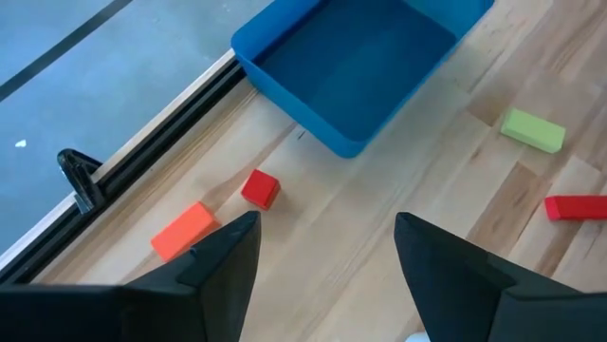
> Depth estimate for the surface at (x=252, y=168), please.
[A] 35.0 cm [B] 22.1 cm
[A] 35.0 cm
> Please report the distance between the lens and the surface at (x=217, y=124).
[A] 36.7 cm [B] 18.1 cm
[A] 36.7 cm
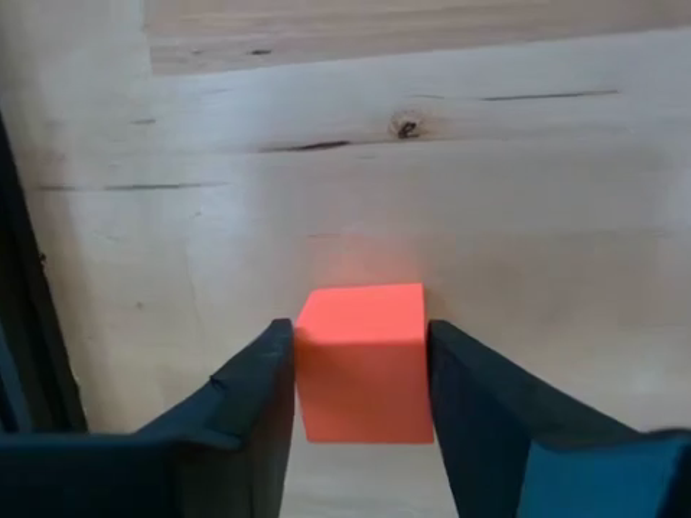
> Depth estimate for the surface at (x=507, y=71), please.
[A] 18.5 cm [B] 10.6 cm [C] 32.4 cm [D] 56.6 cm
[B] 10.6 cm
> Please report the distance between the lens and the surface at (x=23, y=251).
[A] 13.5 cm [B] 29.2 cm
[A] 13.5 cm
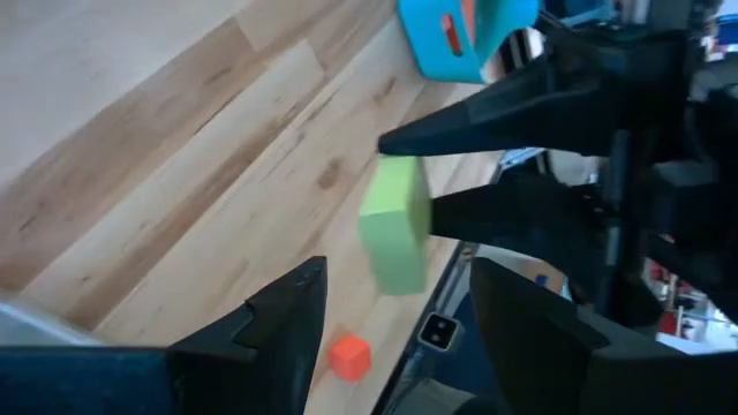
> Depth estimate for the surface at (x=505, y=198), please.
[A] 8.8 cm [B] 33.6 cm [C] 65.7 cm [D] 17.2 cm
[D] 17.2 cm
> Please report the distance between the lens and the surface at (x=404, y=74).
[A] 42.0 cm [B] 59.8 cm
[A] 42.0 cm
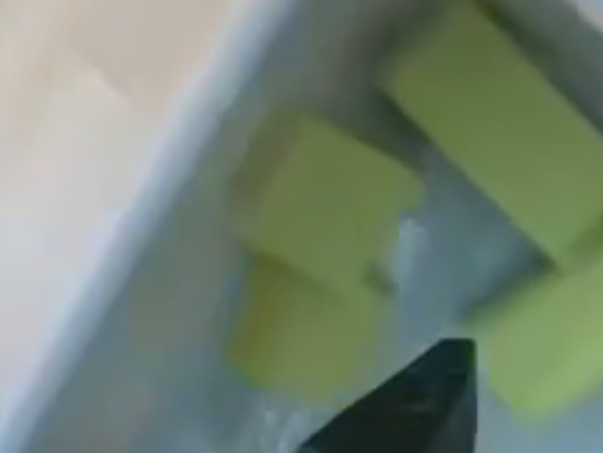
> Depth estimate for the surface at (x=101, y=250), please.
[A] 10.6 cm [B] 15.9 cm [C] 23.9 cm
[C] 23.9 cm
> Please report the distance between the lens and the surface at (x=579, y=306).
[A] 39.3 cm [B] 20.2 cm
[B] 20.2 cm
